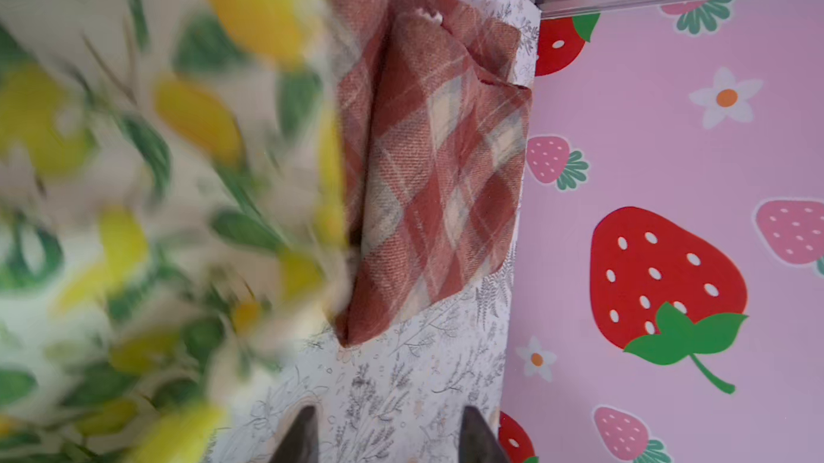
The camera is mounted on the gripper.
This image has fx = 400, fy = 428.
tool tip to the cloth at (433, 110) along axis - 189 mm
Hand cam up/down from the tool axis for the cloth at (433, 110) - up
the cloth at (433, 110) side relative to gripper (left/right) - right
